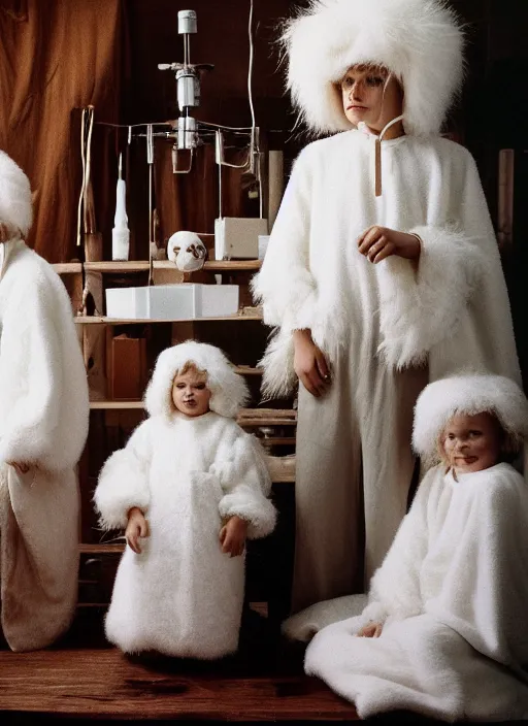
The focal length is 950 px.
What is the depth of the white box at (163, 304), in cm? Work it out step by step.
Opposite edges: (106, 305), (239, 300)
Actual size ≈ 29.9 cm
Apparent size = √((239 − 106)² + (305 − 300)²) = 133 px
Distance from the camera = focal length × actual size ÷ apparent size = 950 × 29.9 ÷ 133 = 213.6 cm
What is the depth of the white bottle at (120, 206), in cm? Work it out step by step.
Opposite edges: (120, 152), (120, 261)
Actual size ≈ 25.3 cm
Apparent size = 261 − 152 = 109 px
Distance from the camera = focal length × actual size ÷ apparent size = 950 × 25.3 ÷ 109 = 220.5 cm
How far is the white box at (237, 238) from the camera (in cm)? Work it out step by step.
Opposite edges: (214, 234), (267, 234)
Actual size ≈ 12.3 cm
Apparent size = 267 − 214 = 53 px
Distance from the camera = focal length × actual size ÷ apparent size = 950 × 12.3 ÷ 53 = 220.5 cm
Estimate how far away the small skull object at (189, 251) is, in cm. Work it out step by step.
Opposite edges: (186, 230), (186, 272)
Actual size ≈ 9.4 cm
Apparent size = 272 − 230 = 42 px
Distance from the camera = focal length × actual size ÷ apparent size = 950 × 9.4 ÷ 42 = 212.6 cm
